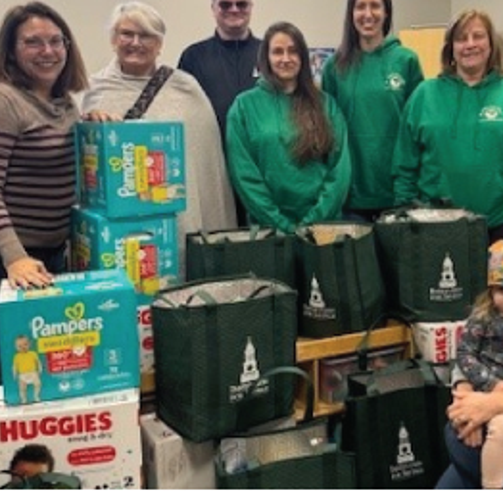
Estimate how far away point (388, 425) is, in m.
1.909
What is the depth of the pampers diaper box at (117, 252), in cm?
202.1
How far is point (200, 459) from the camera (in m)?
1.827
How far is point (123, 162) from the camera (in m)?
1.971
